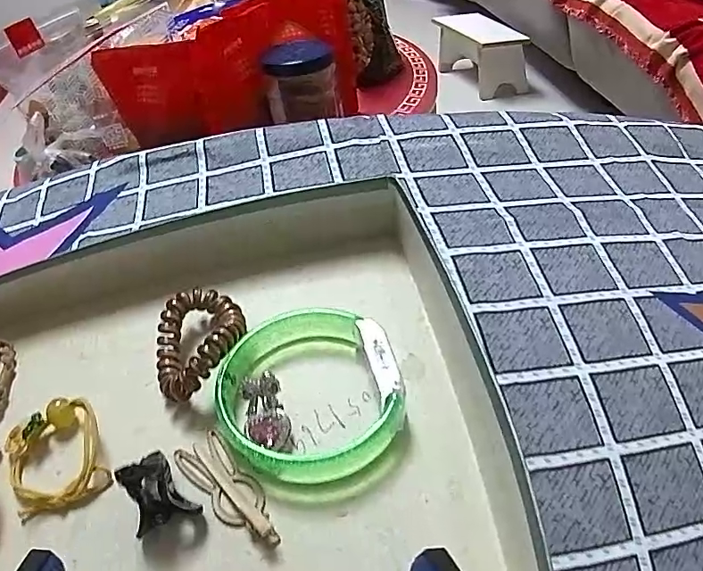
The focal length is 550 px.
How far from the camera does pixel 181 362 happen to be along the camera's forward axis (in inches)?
9.21

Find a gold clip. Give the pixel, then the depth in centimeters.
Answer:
(237,495), 18.2 centimeters

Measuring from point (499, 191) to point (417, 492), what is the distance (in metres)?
0.193

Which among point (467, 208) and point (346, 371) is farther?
point (467, 208)

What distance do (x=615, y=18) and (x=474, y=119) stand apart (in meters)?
1.007

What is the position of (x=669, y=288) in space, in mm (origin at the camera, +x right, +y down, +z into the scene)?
(165, -9, 251)

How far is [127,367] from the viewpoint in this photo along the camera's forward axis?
0.235 meters

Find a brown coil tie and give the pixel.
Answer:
[197,339]

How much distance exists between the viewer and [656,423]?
0.652 feet

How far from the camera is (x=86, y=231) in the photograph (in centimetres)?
33.0

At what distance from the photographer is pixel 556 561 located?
0.537 feet

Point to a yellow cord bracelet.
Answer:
[59, 451]

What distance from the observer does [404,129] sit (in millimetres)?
362

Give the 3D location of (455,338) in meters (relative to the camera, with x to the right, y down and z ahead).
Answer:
(0.041, 0.019, 0.212)

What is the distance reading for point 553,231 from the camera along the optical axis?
0.284m

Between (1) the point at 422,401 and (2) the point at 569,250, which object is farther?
(2) the point at 569,250

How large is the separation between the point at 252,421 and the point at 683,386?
0.617 ft

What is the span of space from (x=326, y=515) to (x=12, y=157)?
6.974ft

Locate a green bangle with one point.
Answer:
[309,410]

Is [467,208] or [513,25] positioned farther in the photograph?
[513,25]

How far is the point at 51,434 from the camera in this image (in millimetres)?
211
